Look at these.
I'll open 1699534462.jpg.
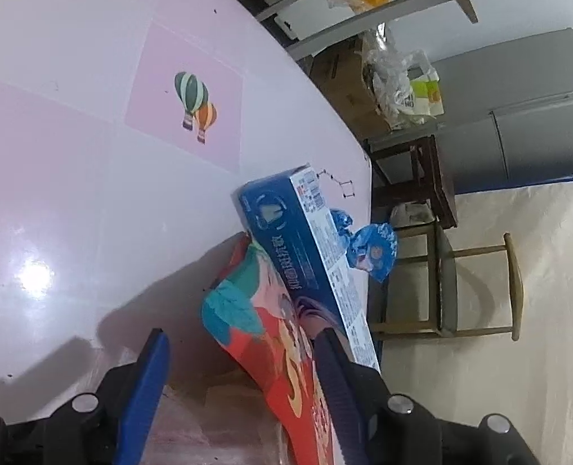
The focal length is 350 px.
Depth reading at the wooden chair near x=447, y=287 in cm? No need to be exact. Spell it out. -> one hundred twenty-two centimetres
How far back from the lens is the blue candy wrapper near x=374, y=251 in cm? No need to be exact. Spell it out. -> thirty centimetres
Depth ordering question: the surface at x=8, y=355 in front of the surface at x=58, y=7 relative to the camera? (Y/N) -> Y
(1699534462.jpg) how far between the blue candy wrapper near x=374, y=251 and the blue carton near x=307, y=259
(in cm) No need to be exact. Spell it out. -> nine centimetres
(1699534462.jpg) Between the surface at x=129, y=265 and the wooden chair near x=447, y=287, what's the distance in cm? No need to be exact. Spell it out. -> one hundred twenty-nine centimetres
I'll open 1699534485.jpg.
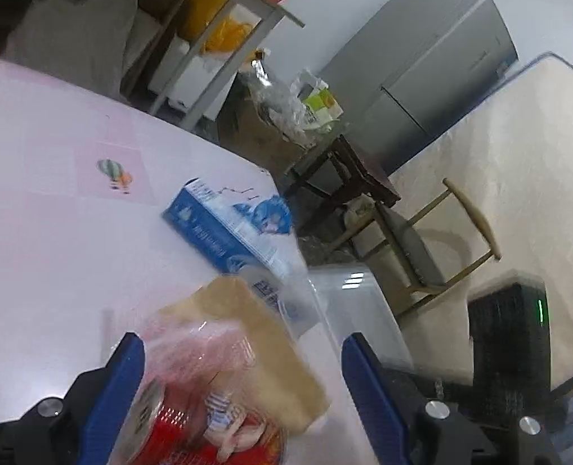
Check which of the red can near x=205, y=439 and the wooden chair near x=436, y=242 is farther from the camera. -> the wooden chair
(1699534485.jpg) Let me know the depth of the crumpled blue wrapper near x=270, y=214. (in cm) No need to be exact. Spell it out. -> forty-one centimetres
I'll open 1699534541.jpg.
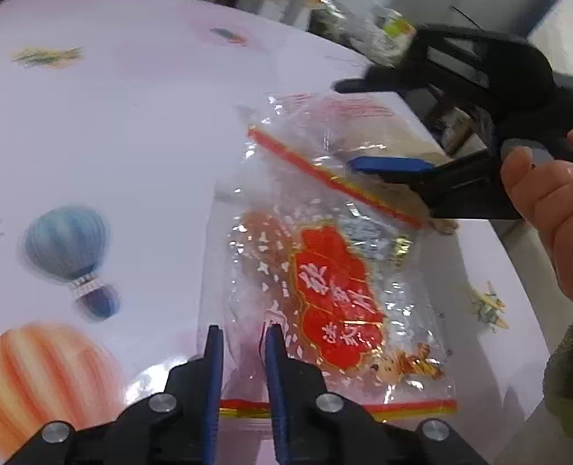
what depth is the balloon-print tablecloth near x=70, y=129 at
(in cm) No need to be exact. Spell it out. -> eighteen centimetres
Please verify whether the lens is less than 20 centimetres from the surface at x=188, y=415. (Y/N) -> Y
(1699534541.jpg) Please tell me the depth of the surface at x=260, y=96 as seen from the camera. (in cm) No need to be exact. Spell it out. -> twenty-nine centimetres
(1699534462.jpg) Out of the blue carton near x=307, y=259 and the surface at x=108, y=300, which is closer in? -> the surface at x=108, y=300
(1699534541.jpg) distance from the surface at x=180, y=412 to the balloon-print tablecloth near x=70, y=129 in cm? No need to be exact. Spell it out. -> eighteen centimetres
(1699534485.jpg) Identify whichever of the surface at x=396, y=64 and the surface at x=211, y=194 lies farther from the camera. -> the surface at x=396, y=64
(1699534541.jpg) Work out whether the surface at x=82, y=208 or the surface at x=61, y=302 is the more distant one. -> the surface at x=82, y=208
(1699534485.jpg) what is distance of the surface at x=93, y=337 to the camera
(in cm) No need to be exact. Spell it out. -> twenty-two centimetres
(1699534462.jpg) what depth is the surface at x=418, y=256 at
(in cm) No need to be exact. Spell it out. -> one hundred sixty-four centimetres
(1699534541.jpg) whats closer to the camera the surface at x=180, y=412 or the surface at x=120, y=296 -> the surface at x=180, y=412
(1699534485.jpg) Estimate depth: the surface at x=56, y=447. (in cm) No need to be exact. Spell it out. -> six centimetres
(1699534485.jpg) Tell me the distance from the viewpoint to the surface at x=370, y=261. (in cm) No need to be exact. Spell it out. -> one hundred eighty-eight centimetres
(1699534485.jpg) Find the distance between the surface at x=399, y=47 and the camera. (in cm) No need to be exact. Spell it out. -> one hundred seventy centimetres
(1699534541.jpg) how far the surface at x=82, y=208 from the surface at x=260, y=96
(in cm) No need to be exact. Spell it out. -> twenty centimetres
